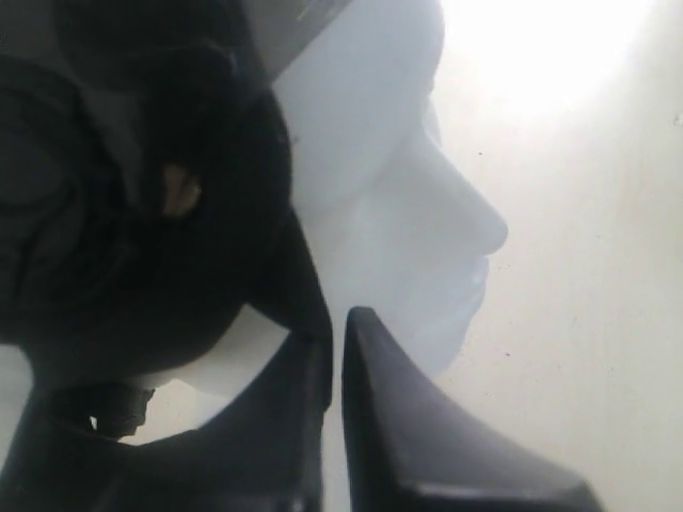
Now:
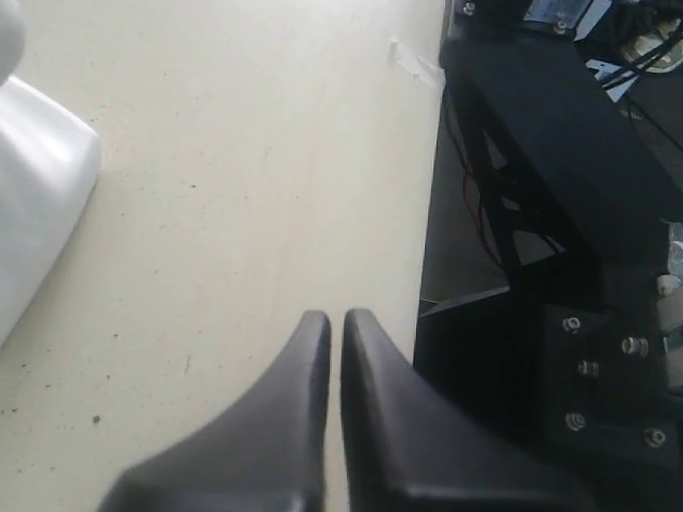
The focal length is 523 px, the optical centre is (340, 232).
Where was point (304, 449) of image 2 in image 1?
on the gripper
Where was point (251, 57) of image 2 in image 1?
[544, 227]
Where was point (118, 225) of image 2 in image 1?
[447, 390]
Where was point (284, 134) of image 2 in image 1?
[588, 303]
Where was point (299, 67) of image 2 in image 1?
[593, 234]
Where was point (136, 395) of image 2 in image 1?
out of view
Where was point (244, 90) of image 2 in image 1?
[542, 259]
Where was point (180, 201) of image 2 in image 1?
[498, 368]
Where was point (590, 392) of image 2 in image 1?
out of view
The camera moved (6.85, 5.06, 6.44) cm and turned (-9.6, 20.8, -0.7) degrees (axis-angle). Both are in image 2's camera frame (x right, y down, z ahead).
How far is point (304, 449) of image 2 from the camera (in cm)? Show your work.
Match in image 1: it moves with the camera, so can't triangulate
Depth ≈ 6.2 cm
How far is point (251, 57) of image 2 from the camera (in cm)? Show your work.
Match in image 1: (544, 227)
Lens distortion: small
Corrected for the turn = (544, 227) rotated by (9.6, -20.8, 0.7) degrees = (346, 142)
Parallax in x = 346 − 251 = 95 px
Pixels from centre = 346 − 340 = 6 px
Depth = (focal length × move right − pixels from centre × move ahead) ÷ parallax = (523 × 6.85 − 6 × 6.44) ÷ 95 = (3582.55 − 38.64) ÷ 95 = 3543.91 ÷ 95 = 37.3 cm
